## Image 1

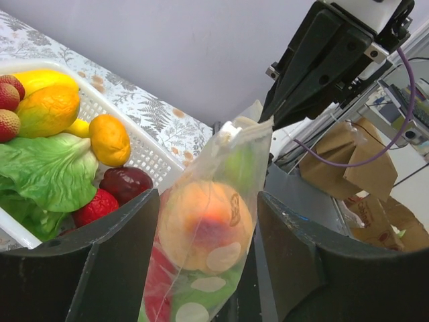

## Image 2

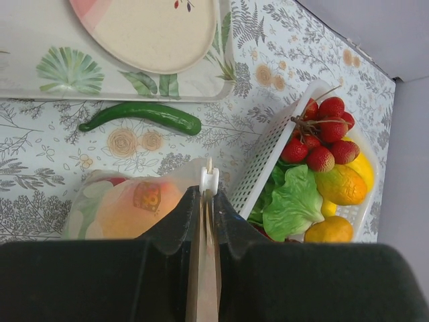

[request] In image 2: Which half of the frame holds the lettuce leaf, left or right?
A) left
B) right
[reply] B
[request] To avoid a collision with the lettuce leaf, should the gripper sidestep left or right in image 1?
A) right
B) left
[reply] A
